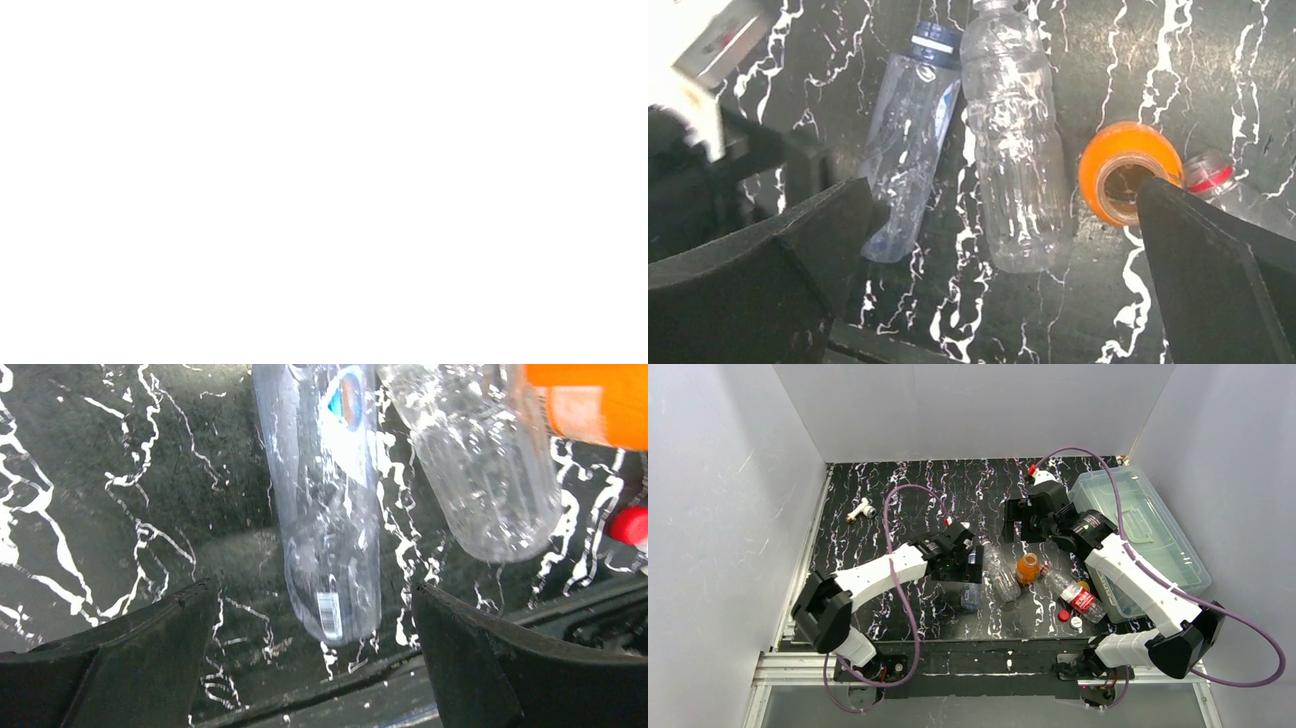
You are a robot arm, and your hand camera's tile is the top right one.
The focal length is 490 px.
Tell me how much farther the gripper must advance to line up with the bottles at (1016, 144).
about 0.124m

